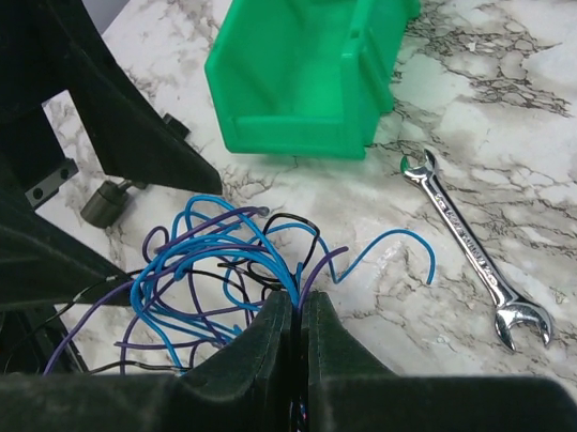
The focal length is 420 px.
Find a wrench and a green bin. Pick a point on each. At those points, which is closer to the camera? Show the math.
Wrench: at (516, 310), depth ≈ 23.5 cm
Green bin: at (300, 64), depth ≈ 37.1 cm
Depths: 23.5 < 37.1
Closer: wrench
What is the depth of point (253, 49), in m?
0.33
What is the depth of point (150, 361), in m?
0.34
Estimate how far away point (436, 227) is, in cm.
27.6
